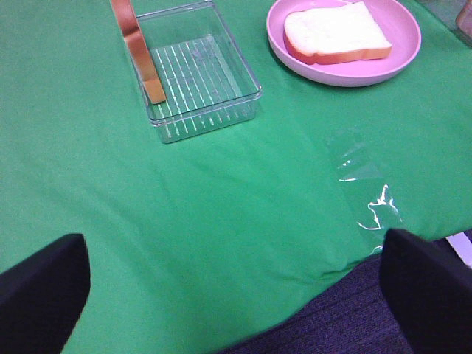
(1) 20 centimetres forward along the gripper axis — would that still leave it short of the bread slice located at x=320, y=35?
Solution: yep
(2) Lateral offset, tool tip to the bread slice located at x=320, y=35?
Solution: 4.9 inches to the right
